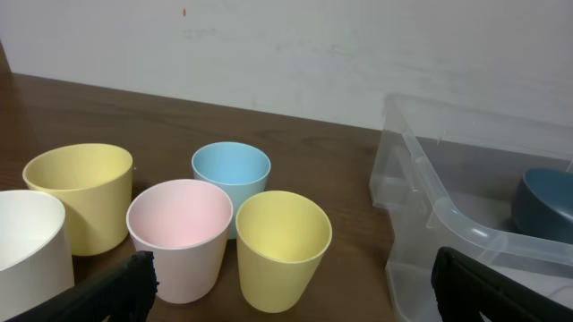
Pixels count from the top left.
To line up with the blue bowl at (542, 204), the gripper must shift right.
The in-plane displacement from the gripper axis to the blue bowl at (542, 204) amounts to 29.3 cm right and 11.8 cm down.
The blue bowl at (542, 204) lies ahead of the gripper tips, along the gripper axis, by 20.6 cm.
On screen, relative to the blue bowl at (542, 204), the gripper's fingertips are lower.
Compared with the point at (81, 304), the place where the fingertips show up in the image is higher.
